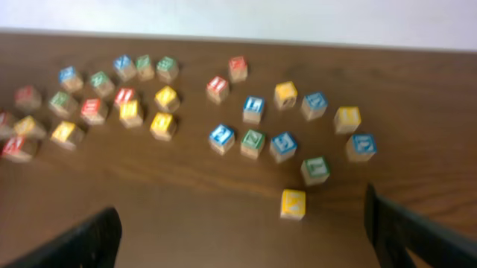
Quick one: is the lone yellow cube located at 293,204 under 15 millimeters wide? No.
